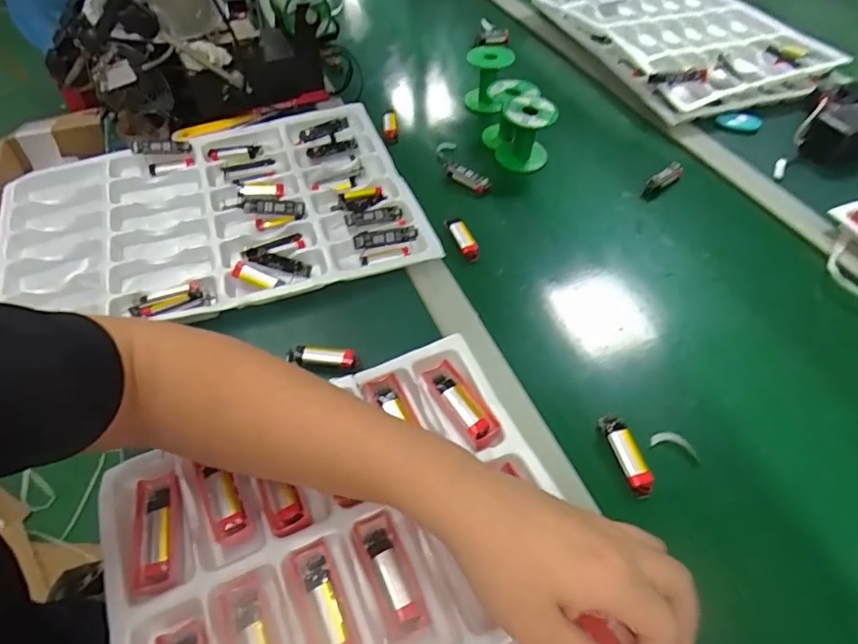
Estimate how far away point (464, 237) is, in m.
0.591
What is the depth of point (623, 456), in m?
0.424
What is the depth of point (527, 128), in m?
0.671
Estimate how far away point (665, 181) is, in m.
0.670
